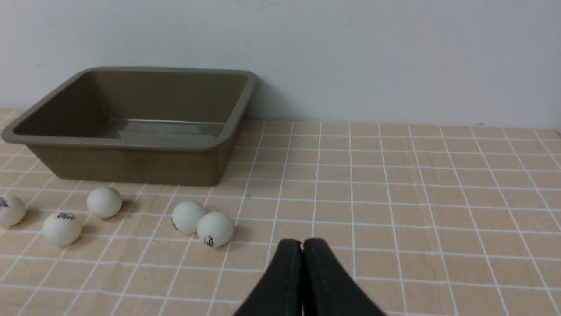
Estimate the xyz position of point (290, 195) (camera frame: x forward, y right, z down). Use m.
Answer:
(0.530, 0.001, 0.041)

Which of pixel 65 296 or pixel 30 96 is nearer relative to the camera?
pixel 65 296

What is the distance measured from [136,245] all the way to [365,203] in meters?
0.29

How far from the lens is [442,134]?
2.052 ft

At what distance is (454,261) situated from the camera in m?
0.43

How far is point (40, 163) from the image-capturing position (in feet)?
2.04

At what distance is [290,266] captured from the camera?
0.314ft

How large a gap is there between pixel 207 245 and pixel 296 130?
0.27 m

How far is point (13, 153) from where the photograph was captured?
64.6 cm

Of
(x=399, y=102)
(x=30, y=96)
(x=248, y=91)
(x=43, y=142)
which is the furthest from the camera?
(x=30, y=96)

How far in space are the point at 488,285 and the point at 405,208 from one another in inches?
5.08

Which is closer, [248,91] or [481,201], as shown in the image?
[481,201]

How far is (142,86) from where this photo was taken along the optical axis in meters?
0.66

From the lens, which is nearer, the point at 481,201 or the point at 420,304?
the point at 420,304

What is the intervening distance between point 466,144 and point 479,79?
0.320ft

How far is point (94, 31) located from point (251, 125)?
0.29 meters

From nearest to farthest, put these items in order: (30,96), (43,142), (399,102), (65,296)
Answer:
(65,296) < (43,142) < (399,102) < (30,96)

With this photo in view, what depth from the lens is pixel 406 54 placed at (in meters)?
0.58

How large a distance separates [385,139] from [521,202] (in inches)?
8.13

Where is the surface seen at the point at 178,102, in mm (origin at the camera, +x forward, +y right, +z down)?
(670, -187, -105)

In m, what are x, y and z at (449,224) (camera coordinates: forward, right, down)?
(0.474, 0.189, 0.071)

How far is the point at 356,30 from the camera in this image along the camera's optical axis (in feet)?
1.88

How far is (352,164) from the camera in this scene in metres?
0.58
